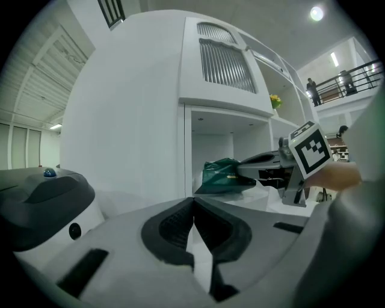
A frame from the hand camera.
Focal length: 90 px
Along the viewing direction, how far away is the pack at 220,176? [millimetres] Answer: 197 millimetres
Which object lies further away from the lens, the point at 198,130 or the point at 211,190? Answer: the point at 198,130
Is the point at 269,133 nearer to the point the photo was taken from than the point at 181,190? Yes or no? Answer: no
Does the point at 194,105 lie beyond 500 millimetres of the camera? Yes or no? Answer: no
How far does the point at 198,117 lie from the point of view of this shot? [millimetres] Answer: 237 millimetres
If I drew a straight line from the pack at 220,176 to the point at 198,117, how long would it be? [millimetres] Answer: 161 millimetres
